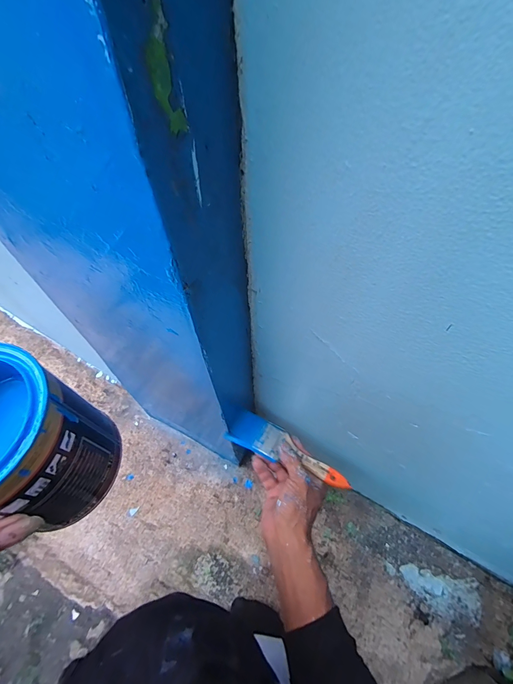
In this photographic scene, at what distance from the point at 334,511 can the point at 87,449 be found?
54.8 centimetres

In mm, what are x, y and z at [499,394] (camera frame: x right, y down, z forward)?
(179, 39, 248)

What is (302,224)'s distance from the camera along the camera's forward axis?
0.723ft

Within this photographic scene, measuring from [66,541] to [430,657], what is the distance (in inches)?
26.37

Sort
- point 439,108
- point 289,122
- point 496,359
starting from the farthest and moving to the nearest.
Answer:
point 496,359 > point 289,122 > point 439,108

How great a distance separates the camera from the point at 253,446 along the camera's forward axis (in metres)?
0.482

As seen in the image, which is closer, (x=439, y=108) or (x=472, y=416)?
(x=439, y=108)

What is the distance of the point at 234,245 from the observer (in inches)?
9.84

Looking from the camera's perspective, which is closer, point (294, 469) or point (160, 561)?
point (294, 469)

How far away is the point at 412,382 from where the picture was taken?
0.950 ft

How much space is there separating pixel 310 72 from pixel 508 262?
132 mm

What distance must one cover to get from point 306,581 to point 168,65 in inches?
18.04

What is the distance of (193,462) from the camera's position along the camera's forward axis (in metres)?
0.709

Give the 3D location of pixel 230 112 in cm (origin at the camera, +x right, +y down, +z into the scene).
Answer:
(-1.4, -12.0, 17.6)

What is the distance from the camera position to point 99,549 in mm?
640

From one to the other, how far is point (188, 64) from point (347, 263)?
0.454 ft

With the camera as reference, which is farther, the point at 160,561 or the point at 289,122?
the point at 160,561

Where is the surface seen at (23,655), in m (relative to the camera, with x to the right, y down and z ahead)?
(-0.401, 0.540, 0.579)

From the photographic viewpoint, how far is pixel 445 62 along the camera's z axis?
125 millimetres

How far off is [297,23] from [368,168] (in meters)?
0.067

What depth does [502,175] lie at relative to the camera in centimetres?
14.3

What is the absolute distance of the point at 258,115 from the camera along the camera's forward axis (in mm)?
179

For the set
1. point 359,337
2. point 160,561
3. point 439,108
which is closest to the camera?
point 439,108
